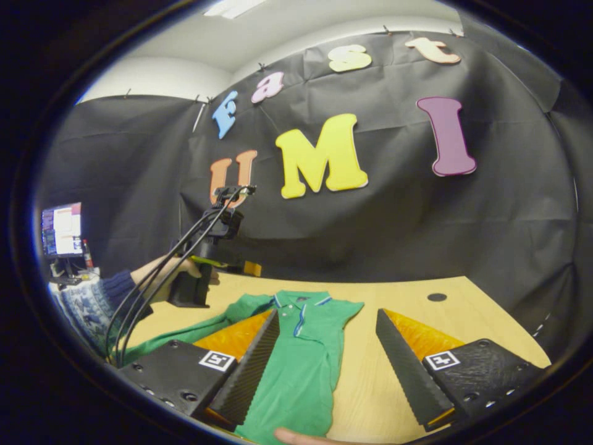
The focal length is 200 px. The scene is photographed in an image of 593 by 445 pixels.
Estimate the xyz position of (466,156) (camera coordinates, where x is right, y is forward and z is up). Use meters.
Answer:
(0.476, 0.381, 0.230)

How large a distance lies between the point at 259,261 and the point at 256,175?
426mm

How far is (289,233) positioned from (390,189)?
0.404m

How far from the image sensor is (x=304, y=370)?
0.771 ft

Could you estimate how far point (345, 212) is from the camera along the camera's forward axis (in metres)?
0.624

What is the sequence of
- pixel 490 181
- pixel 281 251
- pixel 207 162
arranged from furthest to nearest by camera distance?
pixel 207 162 > pixel 281 251 > pixel 490 181

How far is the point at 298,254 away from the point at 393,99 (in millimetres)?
740

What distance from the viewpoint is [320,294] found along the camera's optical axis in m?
0.541

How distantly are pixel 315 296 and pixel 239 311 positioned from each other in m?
0.224

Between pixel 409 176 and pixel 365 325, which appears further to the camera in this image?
pixel 409 176

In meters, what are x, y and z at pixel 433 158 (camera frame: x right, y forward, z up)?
(0.386, 0.444, 0.218)

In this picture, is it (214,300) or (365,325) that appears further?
(214,300)

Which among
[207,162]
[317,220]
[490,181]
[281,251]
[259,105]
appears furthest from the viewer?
[207,162]

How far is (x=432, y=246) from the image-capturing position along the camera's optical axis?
506 mm

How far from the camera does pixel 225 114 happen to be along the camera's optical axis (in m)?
1.009

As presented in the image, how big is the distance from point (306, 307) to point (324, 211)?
35.8 cm

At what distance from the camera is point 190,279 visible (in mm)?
270

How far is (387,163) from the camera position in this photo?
52.8cm

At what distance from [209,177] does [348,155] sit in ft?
2.503

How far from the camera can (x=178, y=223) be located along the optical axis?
102.4cm

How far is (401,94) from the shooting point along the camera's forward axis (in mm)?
471

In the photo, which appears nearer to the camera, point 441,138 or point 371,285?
point 441,138

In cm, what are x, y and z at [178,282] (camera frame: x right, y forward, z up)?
(-18.8, 25.6, -10.1)
